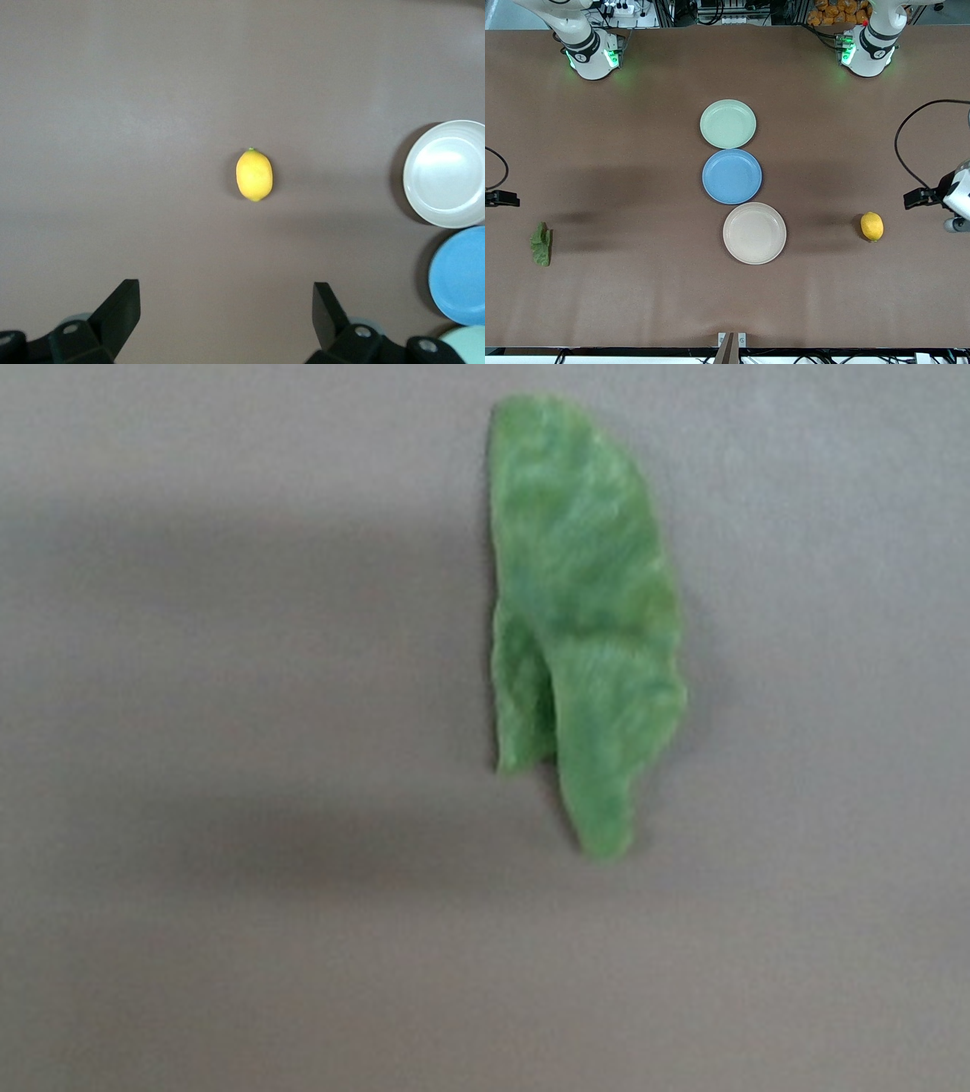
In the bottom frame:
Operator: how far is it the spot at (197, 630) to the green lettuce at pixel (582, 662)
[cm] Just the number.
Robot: 12.6
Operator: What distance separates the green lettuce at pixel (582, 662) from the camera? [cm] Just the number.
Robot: 34.0
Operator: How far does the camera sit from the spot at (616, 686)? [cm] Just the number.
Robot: 34.3
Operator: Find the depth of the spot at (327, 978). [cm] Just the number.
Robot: 38.7
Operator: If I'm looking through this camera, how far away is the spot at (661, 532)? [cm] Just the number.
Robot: 35.2
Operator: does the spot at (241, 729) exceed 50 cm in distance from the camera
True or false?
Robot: false
